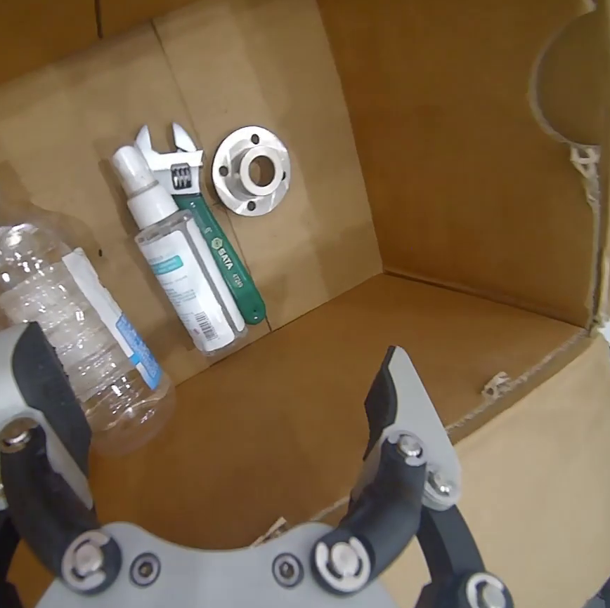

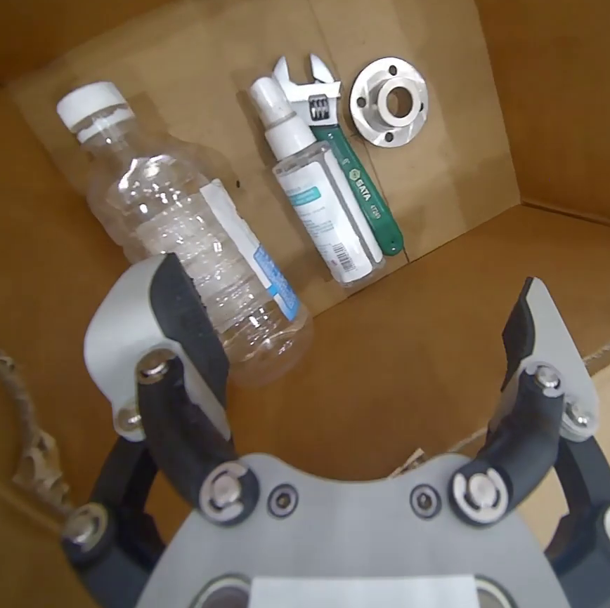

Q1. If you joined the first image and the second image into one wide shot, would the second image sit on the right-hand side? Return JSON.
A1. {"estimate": "no"}

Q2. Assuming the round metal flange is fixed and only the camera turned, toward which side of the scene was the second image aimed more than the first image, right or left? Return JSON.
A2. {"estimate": "left"}

